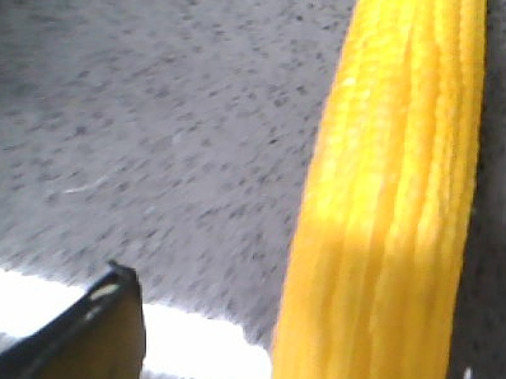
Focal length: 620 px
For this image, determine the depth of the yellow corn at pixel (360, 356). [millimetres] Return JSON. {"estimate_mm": 163}
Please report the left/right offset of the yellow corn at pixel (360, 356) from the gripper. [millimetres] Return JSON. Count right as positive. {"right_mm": 4}
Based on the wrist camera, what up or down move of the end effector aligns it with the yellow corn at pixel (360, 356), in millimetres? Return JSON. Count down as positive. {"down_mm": 39}
